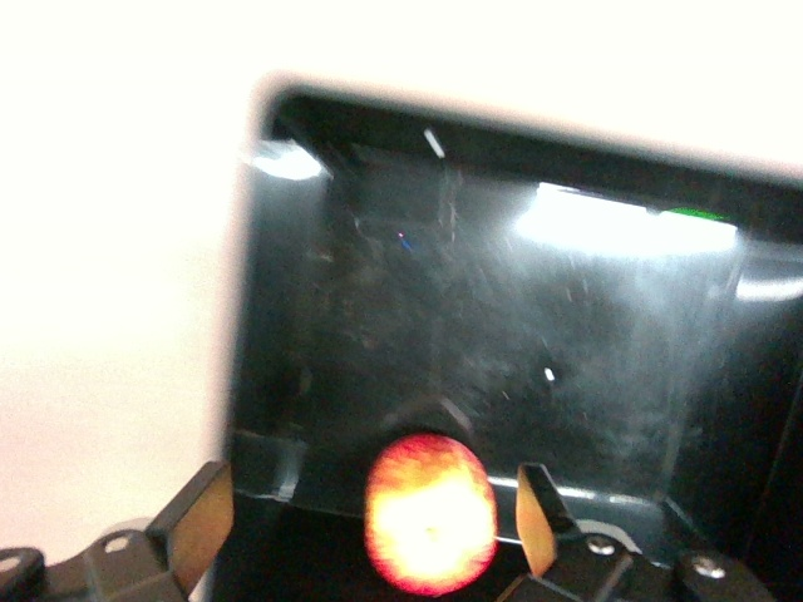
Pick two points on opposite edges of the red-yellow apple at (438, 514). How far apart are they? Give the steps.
Actual size ≈ 6.4 cm
Endpoints: (364, 514), (497, 514)
Apparent size = 497 - 364 = 133 px
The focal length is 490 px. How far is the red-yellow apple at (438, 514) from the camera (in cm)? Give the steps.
Depth = focal length × actual size / apparent size = 490 × 6.4 / 133 = 23.6 cm
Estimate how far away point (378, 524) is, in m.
0.23
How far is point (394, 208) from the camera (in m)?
0.26
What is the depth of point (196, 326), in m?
0.28
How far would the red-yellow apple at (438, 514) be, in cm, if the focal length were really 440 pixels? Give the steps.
Depth = focal length × actual size / apparent size = 440 × 6.4 / 133 = 21.2 cm
